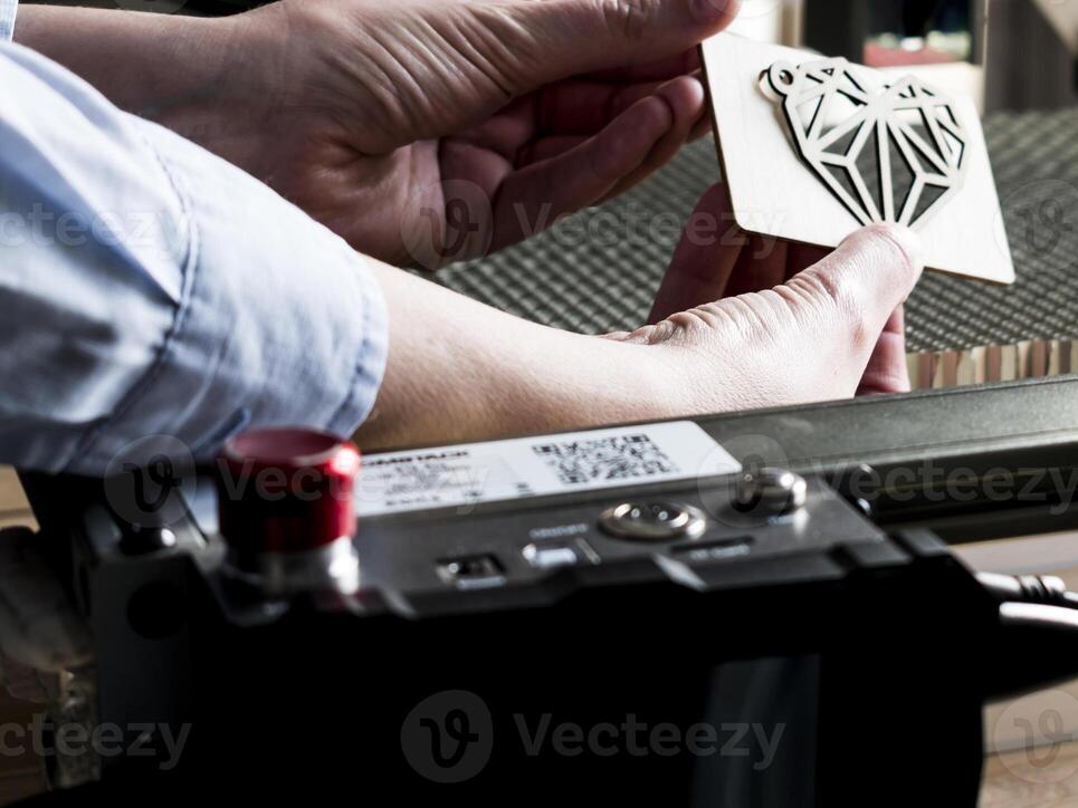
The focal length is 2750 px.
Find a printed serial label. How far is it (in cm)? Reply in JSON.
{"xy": [539, 468], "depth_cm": 68.4}
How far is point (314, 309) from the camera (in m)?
0.692
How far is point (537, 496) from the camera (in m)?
0.666
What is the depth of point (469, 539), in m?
0.644
